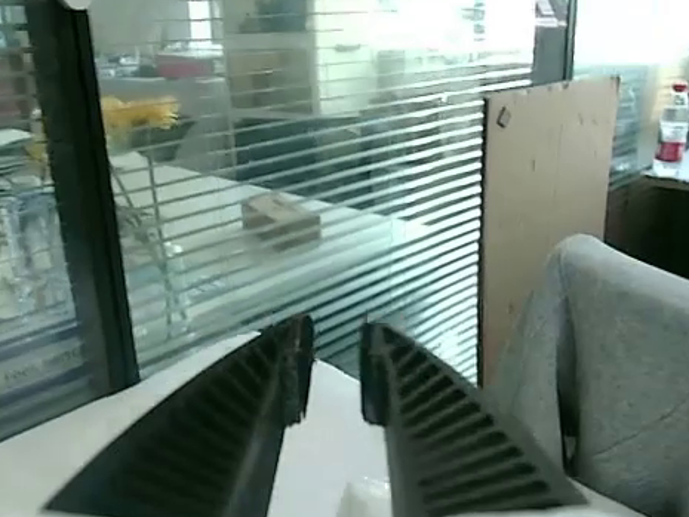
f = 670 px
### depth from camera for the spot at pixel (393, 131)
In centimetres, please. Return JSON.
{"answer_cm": 101.1}

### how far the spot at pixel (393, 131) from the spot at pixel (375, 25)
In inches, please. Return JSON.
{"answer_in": 6.2}

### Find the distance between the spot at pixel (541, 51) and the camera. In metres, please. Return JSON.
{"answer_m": 1.217}

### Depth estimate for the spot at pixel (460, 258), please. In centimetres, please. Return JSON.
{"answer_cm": 119.3}

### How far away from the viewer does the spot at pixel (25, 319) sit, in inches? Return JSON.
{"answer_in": 27.5}

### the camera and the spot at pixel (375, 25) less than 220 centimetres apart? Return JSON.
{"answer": true}

